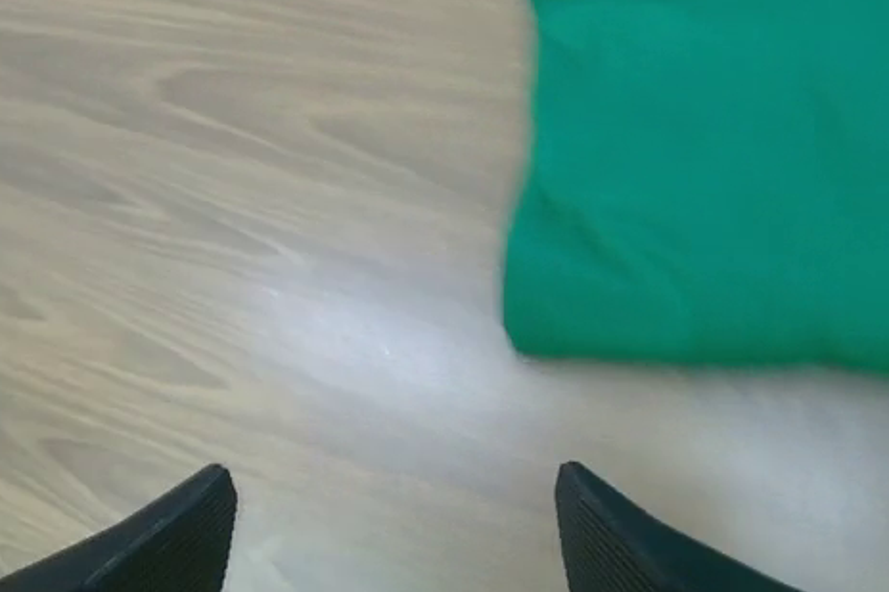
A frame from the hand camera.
1. Which way, and how far, should the hand shift sideways to be centered on the green cloth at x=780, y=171 (inches)?
5.7 inches right
2. gripper pushed 10 inches where it points... still short of the green cloth? Answer yes or no.
no
